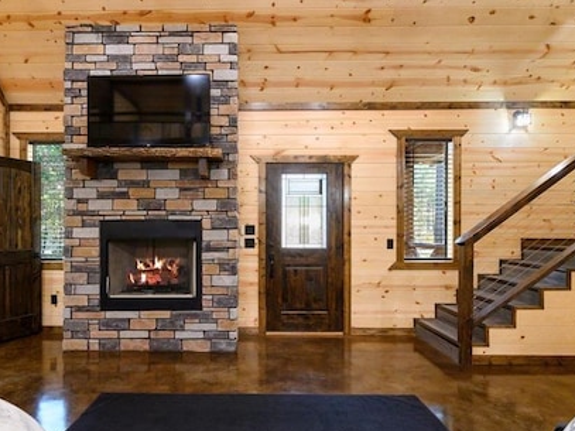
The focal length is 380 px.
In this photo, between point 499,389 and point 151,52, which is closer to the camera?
point 499,389

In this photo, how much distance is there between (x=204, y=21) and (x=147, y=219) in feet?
6.88

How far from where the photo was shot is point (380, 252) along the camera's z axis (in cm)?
473

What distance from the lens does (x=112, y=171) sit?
12.5 ft

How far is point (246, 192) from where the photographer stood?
15.0ft

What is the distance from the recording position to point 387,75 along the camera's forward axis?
4533 mm

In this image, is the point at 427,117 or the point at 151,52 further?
the point at 427,117

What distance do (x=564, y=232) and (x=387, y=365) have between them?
2938mm

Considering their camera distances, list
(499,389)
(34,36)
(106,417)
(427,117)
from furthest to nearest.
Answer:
(427,117) → (34,36) → (499,389) → (106,417)

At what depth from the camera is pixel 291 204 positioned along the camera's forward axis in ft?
15.3

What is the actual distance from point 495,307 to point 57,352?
4208mm

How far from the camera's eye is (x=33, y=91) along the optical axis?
169 inches

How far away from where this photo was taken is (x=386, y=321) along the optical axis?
15.3 feet

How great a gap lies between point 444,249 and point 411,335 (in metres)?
1.12

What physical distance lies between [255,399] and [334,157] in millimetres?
2886

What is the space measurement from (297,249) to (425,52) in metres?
2.55

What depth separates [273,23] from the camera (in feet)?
13.0

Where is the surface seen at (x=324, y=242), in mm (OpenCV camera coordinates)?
(412, 331, 4681)

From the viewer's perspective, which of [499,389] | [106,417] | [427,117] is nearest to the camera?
[106,417]

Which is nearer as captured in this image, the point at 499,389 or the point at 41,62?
the point at 499,389

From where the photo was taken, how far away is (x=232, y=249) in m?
3.93

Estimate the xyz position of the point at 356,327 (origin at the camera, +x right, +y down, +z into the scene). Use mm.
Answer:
(790, 1329, 4615)

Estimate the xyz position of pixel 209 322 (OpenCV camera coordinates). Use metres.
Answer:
(-0.81, 1.11, 3.83)
